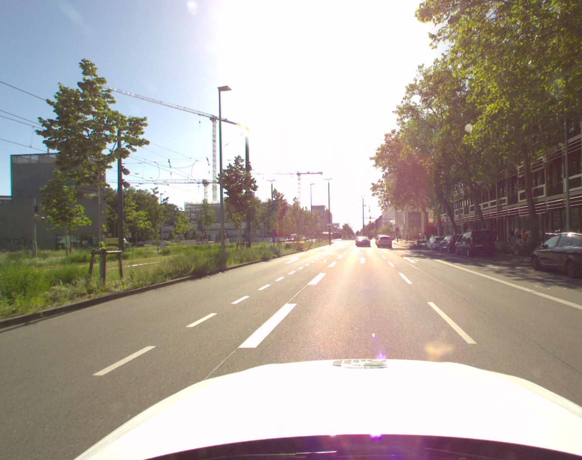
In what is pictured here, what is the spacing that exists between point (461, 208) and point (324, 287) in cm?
4698

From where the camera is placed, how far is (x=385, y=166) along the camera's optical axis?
4139 cm

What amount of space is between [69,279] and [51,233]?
42500mm

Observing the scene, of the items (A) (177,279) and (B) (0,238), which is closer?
(A) (177,279)

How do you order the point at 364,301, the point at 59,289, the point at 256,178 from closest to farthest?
the point at 364,301
the point at 59,289
the point at 256,178

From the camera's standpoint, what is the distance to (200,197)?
140 feet

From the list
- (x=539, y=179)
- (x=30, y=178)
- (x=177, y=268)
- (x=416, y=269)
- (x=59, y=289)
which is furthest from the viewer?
(x=30, y=178)

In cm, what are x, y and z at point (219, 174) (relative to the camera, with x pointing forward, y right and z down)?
(2092, -397, -323)

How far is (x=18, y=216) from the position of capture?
43.8 metres

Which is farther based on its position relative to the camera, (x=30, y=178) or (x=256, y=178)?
(x=30, y=178)

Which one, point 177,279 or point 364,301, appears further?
point 177,279

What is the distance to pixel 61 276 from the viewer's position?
11.0 m

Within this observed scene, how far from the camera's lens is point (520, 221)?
3169cm

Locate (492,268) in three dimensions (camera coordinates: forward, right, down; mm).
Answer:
(13036, 8798, 1682)

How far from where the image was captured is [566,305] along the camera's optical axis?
5930 millimetres

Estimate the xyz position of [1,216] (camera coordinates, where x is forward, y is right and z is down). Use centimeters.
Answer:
(4220, -3000, -133)

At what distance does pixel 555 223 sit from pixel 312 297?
28.8m

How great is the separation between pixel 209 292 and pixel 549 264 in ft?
40.7

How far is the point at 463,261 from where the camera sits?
17181 millimetres

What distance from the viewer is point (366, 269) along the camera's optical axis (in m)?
13.8

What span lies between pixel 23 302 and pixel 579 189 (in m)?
31.3

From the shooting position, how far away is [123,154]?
10149 millimetres

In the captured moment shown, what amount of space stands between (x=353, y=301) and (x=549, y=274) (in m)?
8.73
